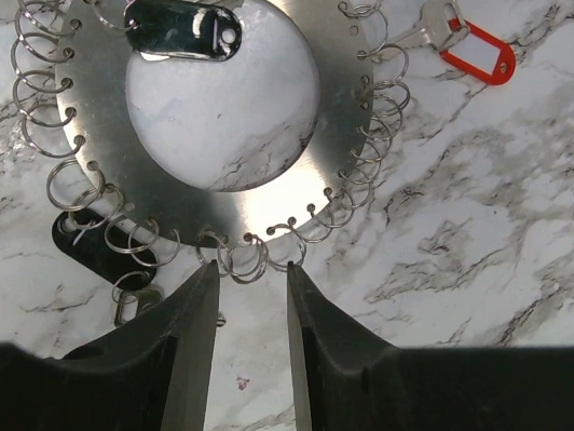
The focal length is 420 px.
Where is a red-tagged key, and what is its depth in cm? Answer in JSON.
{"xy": [487, 58], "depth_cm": 21.9}
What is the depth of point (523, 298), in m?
0.264
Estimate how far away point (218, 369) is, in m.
0.219
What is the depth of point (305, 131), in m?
0.203
